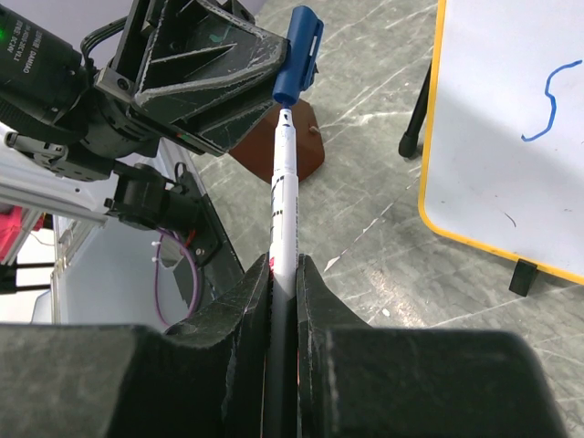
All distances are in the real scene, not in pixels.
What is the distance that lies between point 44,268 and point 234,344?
2174 millimetres

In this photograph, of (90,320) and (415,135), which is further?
(90,320)

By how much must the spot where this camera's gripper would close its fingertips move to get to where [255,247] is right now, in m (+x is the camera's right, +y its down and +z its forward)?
(-0.056, 0.024, 0.355)

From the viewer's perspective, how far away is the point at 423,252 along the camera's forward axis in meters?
0.35

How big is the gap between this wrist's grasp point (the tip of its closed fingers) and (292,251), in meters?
0.03

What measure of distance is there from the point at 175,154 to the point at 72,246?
1.496 ft

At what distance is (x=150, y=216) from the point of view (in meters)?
0.51

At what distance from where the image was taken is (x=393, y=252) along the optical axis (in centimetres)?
37.3

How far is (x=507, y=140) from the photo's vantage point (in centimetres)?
25.9

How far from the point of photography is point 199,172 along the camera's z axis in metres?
0.65

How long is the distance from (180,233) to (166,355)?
0.57 m

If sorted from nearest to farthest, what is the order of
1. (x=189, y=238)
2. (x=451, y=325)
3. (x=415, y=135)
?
1. (x=451, y=325)
2. (x=415, y=135)
3. (x=189, y=238)

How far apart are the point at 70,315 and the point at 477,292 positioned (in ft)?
2.86

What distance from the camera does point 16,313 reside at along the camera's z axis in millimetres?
1694

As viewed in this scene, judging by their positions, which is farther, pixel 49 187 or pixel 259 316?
pixel 49 187

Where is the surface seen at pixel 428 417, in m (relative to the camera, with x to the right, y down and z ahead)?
(0.011, 0.017, 0.030)

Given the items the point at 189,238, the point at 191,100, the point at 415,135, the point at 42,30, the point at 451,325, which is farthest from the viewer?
the point at 189,238

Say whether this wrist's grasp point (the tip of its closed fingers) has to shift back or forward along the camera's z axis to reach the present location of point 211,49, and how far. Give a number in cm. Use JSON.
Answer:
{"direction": "forward", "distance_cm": 2.1}

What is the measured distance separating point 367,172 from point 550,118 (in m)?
0.21

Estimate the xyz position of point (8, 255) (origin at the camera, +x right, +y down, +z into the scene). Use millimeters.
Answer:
(-1022, 137, 1248)

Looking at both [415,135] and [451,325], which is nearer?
[451,325]

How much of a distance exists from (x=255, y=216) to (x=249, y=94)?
36.2cm

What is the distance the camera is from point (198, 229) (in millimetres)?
582

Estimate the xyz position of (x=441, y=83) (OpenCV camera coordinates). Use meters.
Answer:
(0.113, -0.106, 0.283)

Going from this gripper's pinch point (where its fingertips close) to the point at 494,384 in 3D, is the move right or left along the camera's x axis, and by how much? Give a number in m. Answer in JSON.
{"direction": "right", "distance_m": 0.023}

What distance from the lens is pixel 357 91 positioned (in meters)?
0.47

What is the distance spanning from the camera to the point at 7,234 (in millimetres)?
1209
